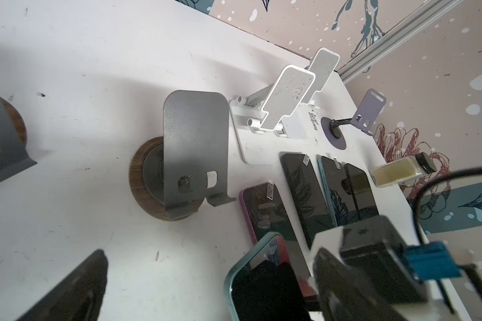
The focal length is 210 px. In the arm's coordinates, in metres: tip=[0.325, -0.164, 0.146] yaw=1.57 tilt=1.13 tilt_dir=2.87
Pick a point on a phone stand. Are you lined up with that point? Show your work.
Phone stand: pixel (192, 154)
Going straight down, the gripper lands at: (131, 276)
Error right in the image ≈ 0.018 m
Error up in the image ≈ 0.083 m
Image right, in the arm's axes = (cos(yaw), sin(yaw)) = (cos(1.57), sin(1.57)) = (0.001, 1.000)
Image up, in the arm's axes = (-sin(yaw), cos(yaw)) = (-1.000, 0.001)
Move = error right × image right + error up × image up = 0.018 × (0.001, 1.000) + 0.083 × (-1.000, 0.001) = (-0.083, 0.018) m
Target = tip + move = (0.325, -0.164) + (-0.083, 0.018) = (0.242, -0.146) m
Length of the move = √((-0.083)² + 0.018²) = 0.085 m
Lined up (within 0.02 m)? 0.085 ≥ 0.02, so no
